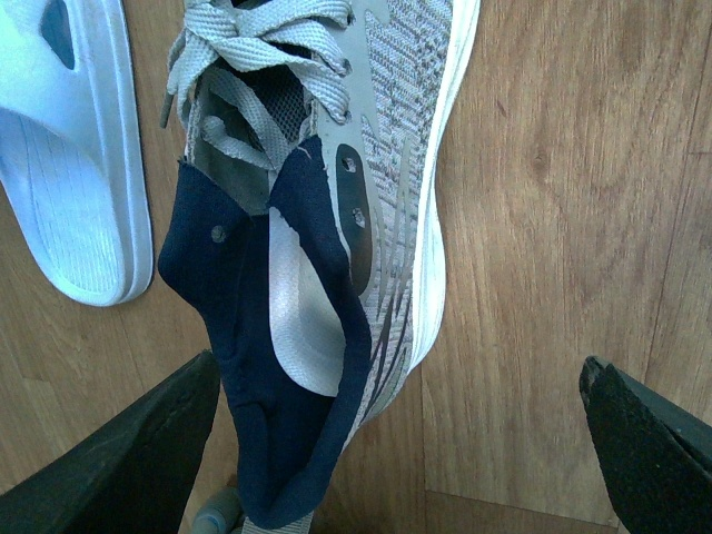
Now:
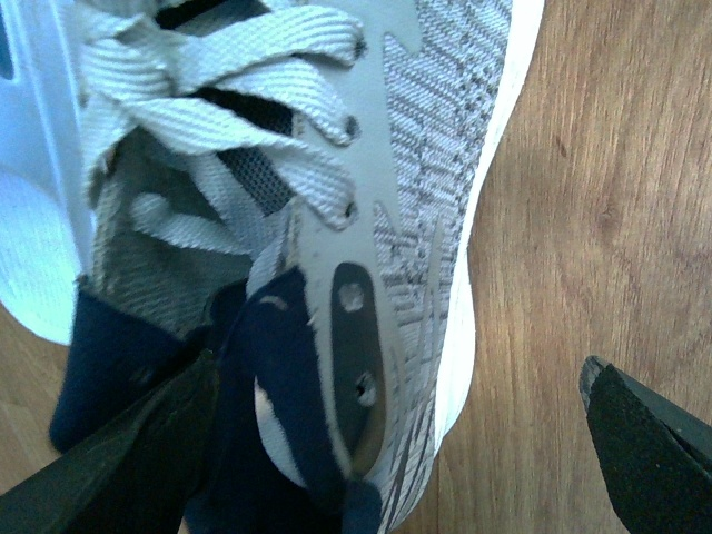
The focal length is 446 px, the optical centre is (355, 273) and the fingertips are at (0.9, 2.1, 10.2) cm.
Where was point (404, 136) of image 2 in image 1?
[380, 77]
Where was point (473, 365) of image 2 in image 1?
[445, 292]
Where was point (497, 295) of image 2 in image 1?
[461, 232]
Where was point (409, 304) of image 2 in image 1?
[386, 189]
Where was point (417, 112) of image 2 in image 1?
[388, 63]
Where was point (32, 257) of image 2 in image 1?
[70, 227]
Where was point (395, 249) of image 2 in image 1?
[376, 148]
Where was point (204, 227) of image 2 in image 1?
[245, 147]
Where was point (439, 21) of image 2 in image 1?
[401, 5]
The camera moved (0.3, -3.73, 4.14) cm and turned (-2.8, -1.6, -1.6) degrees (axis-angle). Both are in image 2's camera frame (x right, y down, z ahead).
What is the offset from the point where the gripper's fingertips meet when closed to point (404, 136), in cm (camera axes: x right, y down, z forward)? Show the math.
Same point in image 1: (380, 77)
Lens distortion: small
With the camera's turn undone = (380, 77) rotated by (2.8, 1.6, 1.6) degrees = (399, 51)
Parallax in y = 51 - 136 = -85 px
Pixels from centre = 51 - 273 = -222 px
Depth = (focal length * move down - pixels from centre * move ahead) / parallax = (446 * (-3.73) - (-222) * 4.14) / (-85) = (-1663.58 - (-919.08)) / (-85) = -744.5 / (-85) = 8.8 cm
Right of the camera = (x - centre x) * depth / focal length = (404 - 355) * 8.8 / 446 = 1.0 cm
Down from the camera = (y - centre y) * depth / focal length = (136 - 273) * 8.8 / 446 = -2.7 cm
From the fingertips = (right, down, depth) - fingertips = (1.0, -2.7, 8.8) - (0.9, 2.1, 10.2) = (0.1, -4.8, -1.4) cm
Between the fingers? no
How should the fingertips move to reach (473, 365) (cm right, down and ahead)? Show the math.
Same point in image 1: (445, 292)
Lens distortion: small
With the camera's turn undone = (445, 292) rotated by (2.8, 1.6, 1.6) degrees = (458, 273)
Parallax in y = 273 - 365 = -92 px
Pixels from centre = 273 - 273 = 0 px
Depth = (focal length * move down - pixels from centre * move ahead) / parallax = (446 * (-3.73) - 0 * 4.14) / (-92) = (-1663.58 - 0) / (-92) = -1663.58 / (-92) = 18.1 cm
Right of the camera = (x - centre x) * depth / focal length = (473 - 355) * 18.1 / 446 = 4.8 cm
Down from the camera = (y - centre y) * depth / focal length = (365 - 273) * 18.1 / 446 = 3.7 cm
From the fingertips = (right, down, depth) - fingertips = (4.8, 3.7, 18.1) - (0.9, 2.1, 10.2) = (3.9, 1.6, 7.9) cm
Between the fingers? no
